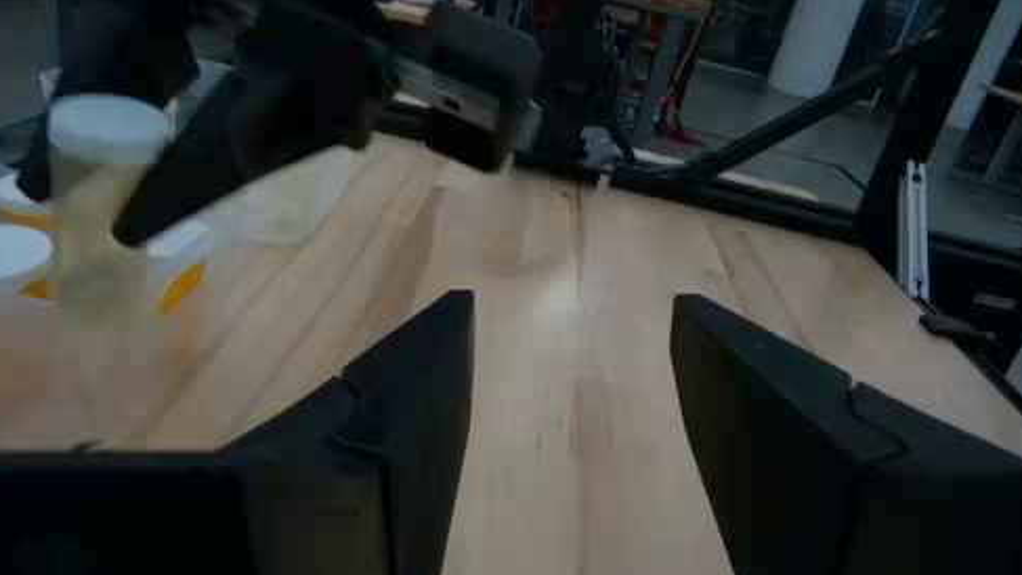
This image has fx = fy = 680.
> To pick up the white cap at 108,129, how wide is it across?
Just about 29 millimeters.
